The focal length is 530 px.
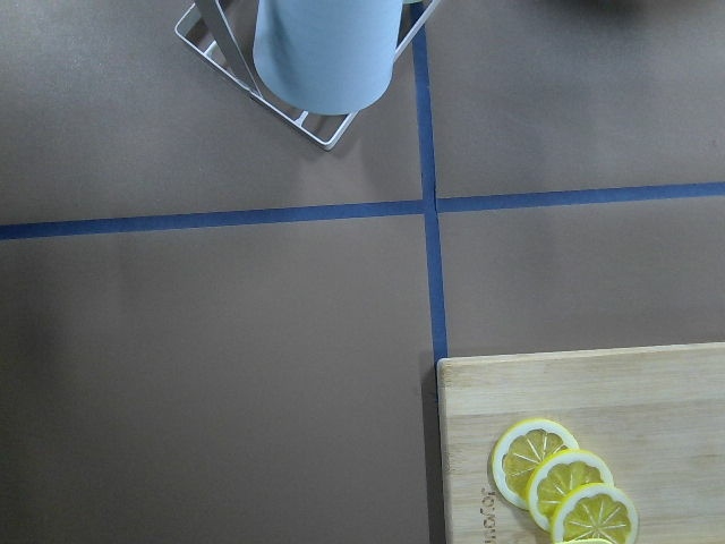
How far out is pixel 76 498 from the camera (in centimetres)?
35.2

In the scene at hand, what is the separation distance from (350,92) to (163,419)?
9.72 inches

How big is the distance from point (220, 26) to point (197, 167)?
0.383 ft

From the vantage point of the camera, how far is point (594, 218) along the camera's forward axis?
0.369 m

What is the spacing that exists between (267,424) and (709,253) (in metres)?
0.331

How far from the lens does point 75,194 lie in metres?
0.360

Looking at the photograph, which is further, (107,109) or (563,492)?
(107,109)

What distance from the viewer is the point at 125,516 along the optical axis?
1.157ft

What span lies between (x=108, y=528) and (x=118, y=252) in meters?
0.186

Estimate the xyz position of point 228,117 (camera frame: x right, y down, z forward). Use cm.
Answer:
(-9.3, -10.9, 36.5)

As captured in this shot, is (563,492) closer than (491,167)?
Yes

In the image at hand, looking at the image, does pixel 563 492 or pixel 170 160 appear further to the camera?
pixel 170 160

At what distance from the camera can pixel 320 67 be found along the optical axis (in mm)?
249

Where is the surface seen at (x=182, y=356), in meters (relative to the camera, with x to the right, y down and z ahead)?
(-0.122, 0.056, 0.358)

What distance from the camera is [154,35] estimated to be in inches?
14.41

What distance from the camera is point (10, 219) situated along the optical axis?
358mm

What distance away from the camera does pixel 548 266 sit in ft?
1.202

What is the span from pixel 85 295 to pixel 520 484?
316 millimetres

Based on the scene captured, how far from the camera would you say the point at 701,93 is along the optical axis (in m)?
0.373

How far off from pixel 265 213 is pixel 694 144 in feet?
1.008

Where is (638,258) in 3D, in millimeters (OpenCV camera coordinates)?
(193, -11, 368)
